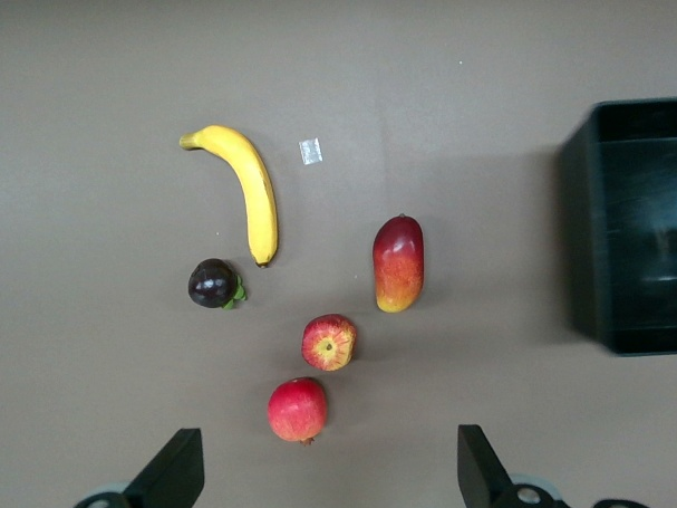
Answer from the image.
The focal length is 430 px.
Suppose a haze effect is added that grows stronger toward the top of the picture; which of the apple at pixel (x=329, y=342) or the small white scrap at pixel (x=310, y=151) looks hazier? the small white scrap
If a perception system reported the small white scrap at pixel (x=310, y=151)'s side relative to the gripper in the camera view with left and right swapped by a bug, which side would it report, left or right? right
